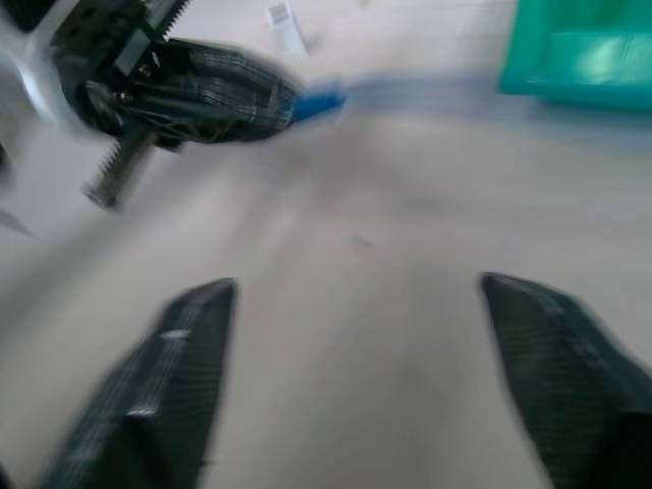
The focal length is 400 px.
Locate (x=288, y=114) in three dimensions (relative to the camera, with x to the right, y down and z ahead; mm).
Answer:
(-12, -48, 149)

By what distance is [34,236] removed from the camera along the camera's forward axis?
0.309 meters

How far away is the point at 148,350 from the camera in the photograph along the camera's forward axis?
6.8 cm

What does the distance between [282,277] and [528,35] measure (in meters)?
0.154

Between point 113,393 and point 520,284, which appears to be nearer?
point 113,393

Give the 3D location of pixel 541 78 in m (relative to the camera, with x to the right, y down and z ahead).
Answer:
(0.100, -0.075, 0.181)

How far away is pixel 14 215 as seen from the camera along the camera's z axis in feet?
1.088

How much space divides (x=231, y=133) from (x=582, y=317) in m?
0.130

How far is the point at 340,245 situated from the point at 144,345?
135 mm

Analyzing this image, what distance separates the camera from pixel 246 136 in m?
0.156

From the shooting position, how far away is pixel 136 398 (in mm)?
61

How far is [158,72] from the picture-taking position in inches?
6.49

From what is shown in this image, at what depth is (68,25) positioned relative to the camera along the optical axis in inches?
6.00

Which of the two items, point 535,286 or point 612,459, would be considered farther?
point 535,286

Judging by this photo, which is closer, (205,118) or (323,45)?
(205,118)

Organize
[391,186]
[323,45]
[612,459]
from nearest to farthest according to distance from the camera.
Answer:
[612,459]
[391,186]
[323,45]

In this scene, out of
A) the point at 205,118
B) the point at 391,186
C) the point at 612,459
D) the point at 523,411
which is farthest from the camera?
the point at 391,186

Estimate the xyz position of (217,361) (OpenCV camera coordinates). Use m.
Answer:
(-0.022, 0.024, 0.084)

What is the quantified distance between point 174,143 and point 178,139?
0.042 feet

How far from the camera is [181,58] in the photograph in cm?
16.1

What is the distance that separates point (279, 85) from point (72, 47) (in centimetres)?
7.9

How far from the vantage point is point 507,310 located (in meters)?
0.091

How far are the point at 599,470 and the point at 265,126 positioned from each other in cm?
13.4
